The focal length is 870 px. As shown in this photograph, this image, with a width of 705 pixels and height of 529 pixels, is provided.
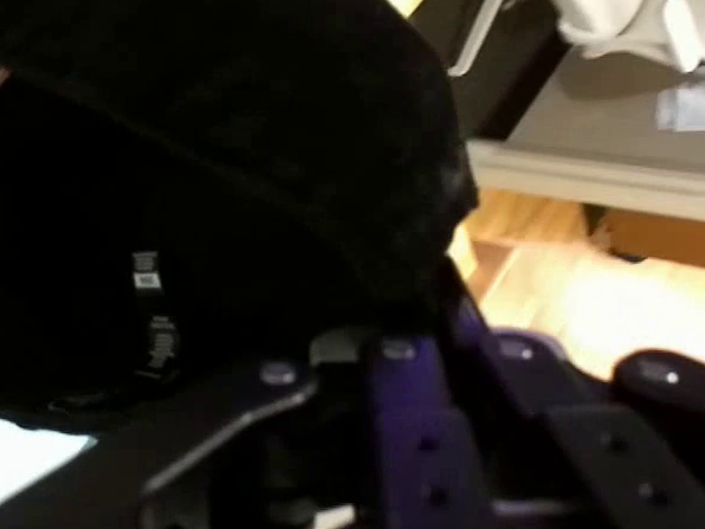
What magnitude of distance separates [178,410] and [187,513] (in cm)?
1.4

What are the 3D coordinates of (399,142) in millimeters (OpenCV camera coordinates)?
(7, -19, 134)

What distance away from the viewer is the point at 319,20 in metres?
0.130

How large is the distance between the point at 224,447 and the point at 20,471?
46.0 cm

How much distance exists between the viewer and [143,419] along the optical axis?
109 millimetres

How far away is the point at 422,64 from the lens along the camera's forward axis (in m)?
0.134

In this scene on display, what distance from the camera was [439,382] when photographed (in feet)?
0.411

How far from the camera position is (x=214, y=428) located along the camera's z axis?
108 mm

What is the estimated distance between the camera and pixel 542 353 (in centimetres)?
13.3

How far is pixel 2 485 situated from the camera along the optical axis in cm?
50.7

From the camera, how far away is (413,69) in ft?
0.437

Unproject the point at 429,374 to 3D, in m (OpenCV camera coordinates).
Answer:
(0.011, 0.016, 0.127)

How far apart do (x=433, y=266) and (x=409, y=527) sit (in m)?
0.059

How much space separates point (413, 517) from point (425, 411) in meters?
0.022

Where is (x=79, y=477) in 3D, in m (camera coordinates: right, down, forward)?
(-0.031, 0.024, 0.098)

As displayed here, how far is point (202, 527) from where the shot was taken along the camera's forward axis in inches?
4.25
